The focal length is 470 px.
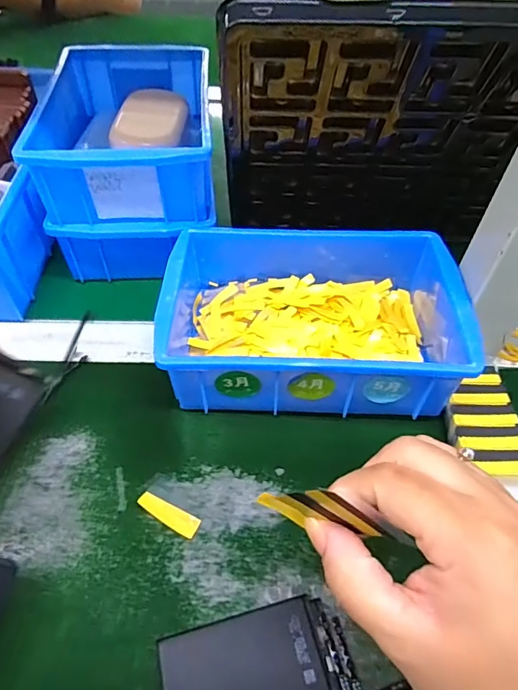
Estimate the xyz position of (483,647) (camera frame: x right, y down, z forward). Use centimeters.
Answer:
(6.9, 9.4, 14.5)

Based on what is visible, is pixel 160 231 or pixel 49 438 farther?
pixel 160 231

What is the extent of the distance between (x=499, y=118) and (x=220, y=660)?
1.130 ft

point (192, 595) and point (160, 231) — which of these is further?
point (160, 231)

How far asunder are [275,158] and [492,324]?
0.19 metres

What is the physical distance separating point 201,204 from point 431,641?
303 mm

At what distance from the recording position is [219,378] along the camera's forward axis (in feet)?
0.96

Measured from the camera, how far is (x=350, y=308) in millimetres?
359

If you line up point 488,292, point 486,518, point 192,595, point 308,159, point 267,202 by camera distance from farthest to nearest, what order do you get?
point 267,202, point 308,159, point 488,292, point 192,595, point 486,518

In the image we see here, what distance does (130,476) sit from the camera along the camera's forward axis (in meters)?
0.29

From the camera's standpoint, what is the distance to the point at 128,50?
429 millimetres

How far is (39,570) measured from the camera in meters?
0.26

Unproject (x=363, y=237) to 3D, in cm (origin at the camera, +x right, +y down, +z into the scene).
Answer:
(8.1, -8.3, 36.0)

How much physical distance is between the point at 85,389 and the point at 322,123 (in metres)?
0.24

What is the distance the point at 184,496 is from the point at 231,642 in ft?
0.28

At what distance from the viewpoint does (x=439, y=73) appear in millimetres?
257

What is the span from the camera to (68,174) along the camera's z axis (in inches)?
12.71

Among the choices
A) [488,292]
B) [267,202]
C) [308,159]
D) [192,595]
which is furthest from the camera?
[267,202]

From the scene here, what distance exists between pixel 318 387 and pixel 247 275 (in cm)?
12.5

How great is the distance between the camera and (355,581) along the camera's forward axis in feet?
0.56

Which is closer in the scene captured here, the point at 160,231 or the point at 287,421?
the point at 287,421

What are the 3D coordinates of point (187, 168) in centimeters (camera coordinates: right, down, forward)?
(-5.0, -12.5, 33.1)

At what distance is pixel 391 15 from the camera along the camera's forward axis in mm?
218
